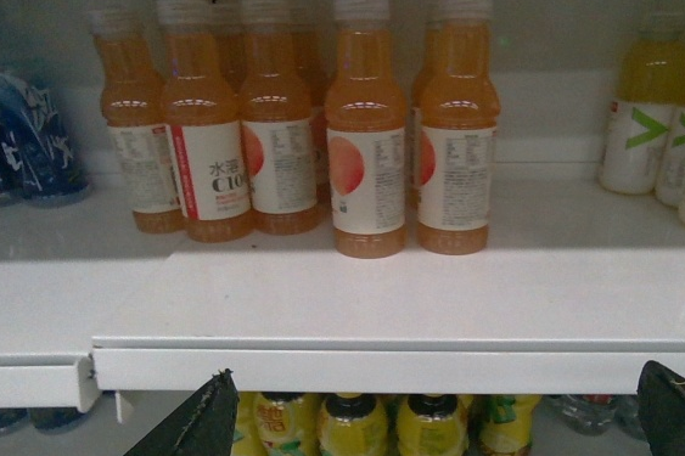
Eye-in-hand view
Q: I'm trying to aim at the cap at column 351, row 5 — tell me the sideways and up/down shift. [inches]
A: 1.3 to the left, then 2.6 up
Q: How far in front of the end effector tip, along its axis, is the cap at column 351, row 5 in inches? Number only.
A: 12.3
